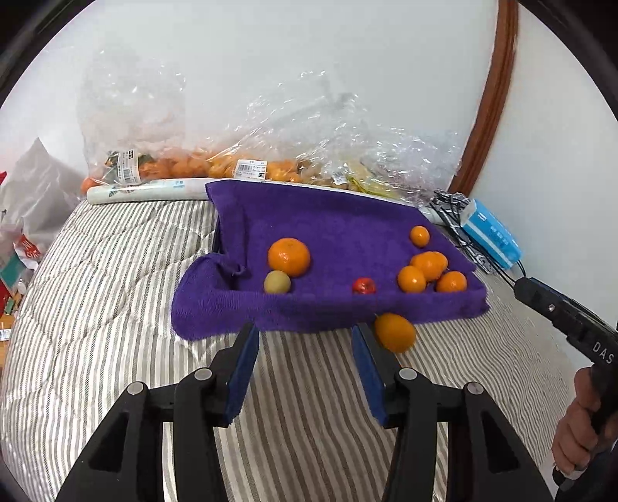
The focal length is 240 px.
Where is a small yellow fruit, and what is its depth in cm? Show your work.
Pixel: (277, 283)
Edge pixels: (264, 282), (290, 282)
Apparent span = 290 - 264 = 26 px
True span ≈ 2.3 cm
Distance from the camera = focal length * true span / apparent span = 240 * 2.3 / 26 = 21.2 cm
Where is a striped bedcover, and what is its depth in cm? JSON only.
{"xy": [125, 292], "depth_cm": 18.4}
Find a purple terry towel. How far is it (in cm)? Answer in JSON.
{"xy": [352, 236], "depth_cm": 32.8}
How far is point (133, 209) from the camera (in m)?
0.275
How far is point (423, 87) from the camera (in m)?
0.402
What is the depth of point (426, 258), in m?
0.263
